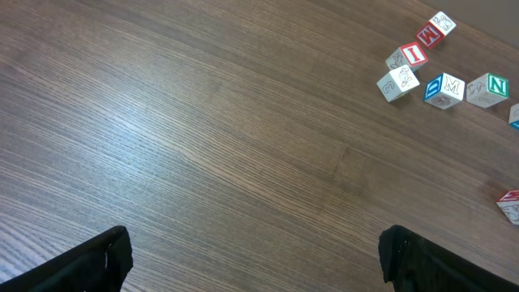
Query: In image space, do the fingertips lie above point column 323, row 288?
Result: Yes
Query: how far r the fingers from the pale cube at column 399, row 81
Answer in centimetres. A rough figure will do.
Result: 30 cm
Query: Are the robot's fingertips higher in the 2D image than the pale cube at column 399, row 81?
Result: No
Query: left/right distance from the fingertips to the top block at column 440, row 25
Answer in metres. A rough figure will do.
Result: Right: 0.24 m
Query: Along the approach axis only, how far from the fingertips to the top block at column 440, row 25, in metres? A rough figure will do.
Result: 0.32 m
